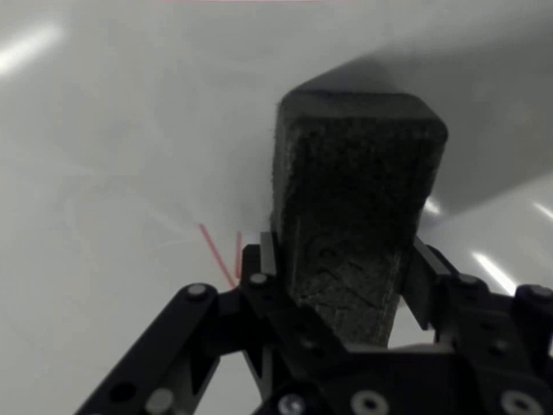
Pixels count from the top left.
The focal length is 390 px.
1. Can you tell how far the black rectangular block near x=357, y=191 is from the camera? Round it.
I'd estimate 13cm.
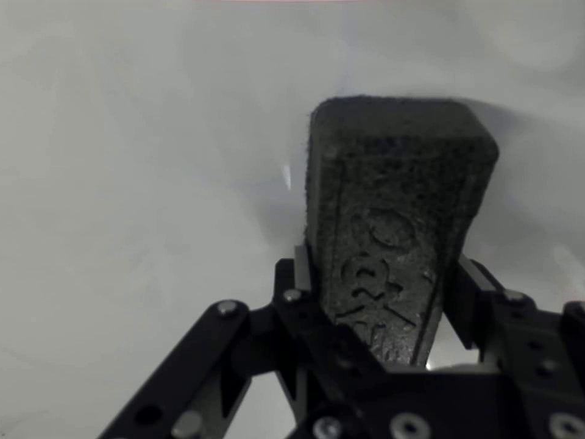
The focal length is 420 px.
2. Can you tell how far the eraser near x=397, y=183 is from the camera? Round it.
I'd estimate 12cm.
